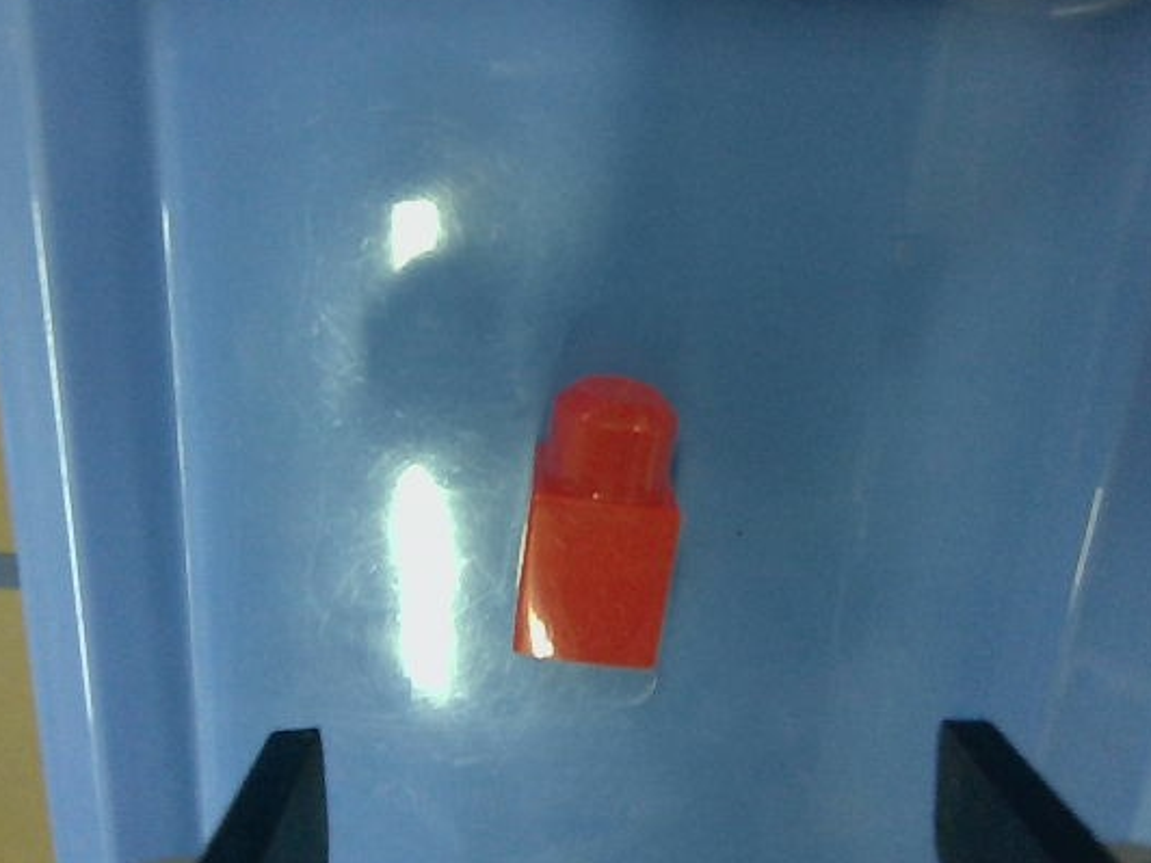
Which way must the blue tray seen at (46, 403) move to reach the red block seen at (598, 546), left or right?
right
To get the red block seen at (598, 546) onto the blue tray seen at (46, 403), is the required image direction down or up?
up
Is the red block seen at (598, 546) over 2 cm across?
yes
